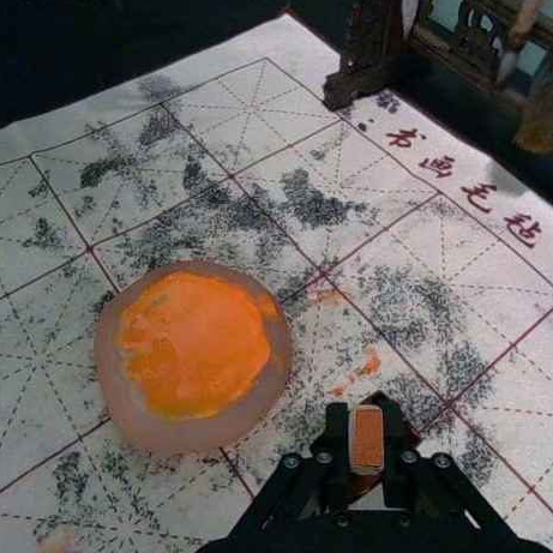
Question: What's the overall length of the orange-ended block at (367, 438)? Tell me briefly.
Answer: Looks like 20 millimeters.

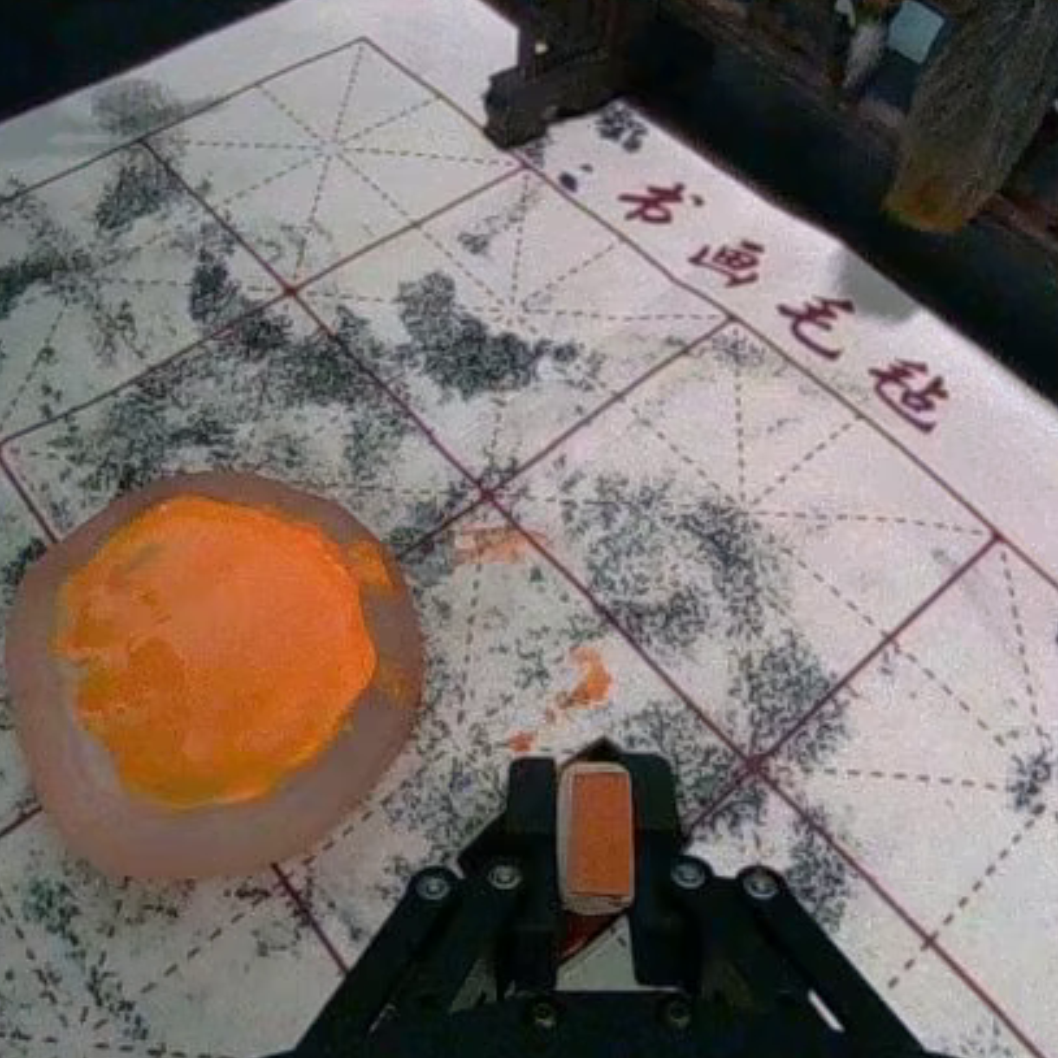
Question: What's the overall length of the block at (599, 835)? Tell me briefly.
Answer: Looks like 20 millimeters.

